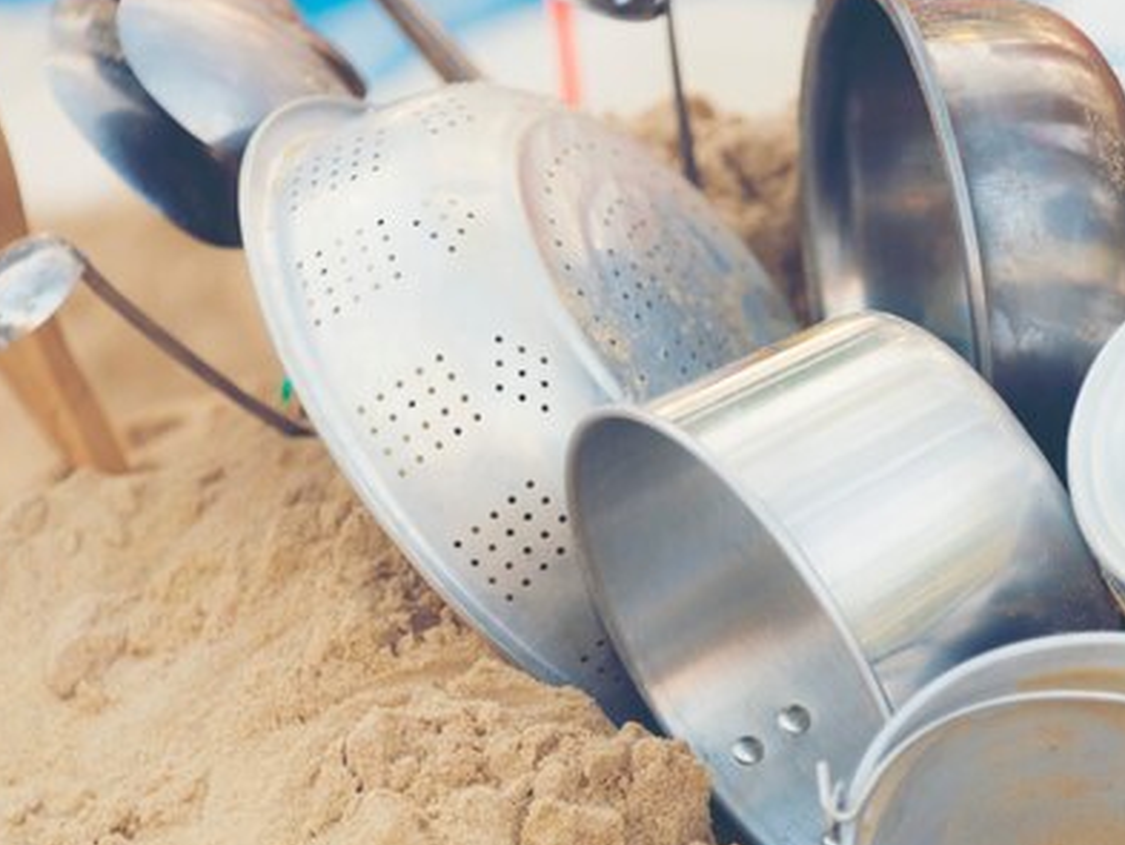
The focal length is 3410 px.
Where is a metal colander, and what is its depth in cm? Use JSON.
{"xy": [488, 330], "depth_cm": 125.8}
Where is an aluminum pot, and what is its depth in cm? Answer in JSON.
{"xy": [820, 557], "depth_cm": 116.9}
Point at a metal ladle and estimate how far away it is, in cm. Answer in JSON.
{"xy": [50, 290], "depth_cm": 136.8}
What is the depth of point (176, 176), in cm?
143.2
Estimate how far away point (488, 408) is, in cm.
125.4
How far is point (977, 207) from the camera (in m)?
1.304
